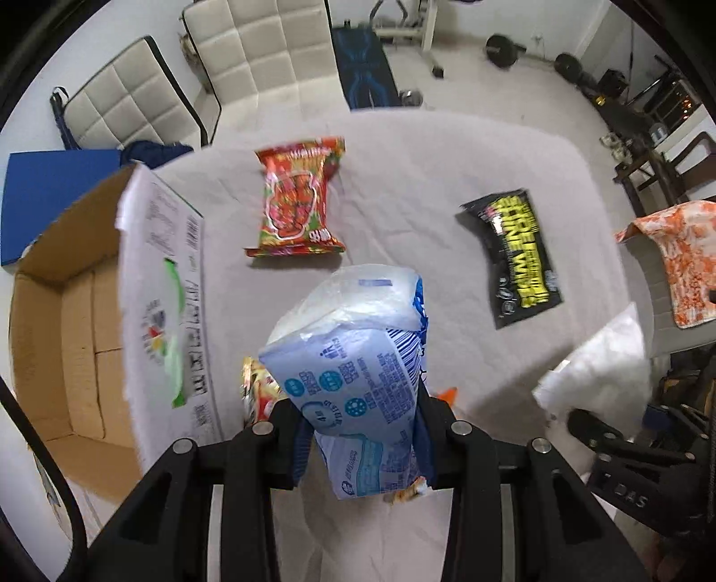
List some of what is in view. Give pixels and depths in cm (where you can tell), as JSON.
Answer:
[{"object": "red snack bag", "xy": [298, 202], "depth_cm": 29.9}, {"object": "black wipes pouch", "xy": [519, 258], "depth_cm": 29.2}, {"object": "open cardboard box", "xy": [67, 340]}, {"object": "yellow packet", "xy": [260, 390]}, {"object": "table", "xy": [403, 157], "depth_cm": 32.3}, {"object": "blue tissue pack", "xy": [358, 381], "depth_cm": 7.9}]

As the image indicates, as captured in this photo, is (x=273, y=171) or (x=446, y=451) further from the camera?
(x=273, y=171)

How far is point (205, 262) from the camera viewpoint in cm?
30.0

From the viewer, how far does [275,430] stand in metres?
0.075

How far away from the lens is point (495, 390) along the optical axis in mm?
277

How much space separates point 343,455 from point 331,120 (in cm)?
41.7

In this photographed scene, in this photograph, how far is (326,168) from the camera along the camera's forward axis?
31.0cm

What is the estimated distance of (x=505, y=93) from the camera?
114.6 cm

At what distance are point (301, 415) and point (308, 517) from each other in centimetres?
28.3

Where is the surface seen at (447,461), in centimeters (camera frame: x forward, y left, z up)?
(6.5, -2.4, -4.5)

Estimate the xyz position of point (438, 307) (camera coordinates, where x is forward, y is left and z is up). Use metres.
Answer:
(0.294, -0.086, -0.005)

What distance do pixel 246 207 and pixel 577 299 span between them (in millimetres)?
462

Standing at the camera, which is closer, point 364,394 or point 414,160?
point 364,394

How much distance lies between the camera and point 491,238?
299 mm

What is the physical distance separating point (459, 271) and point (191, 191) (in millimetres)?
389

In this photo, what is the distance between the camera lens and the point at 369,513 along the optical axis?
25.4 cm

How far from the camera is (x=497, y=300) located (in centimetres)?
28.9

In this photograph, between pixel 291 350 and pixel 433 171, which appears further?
pixel 433 171
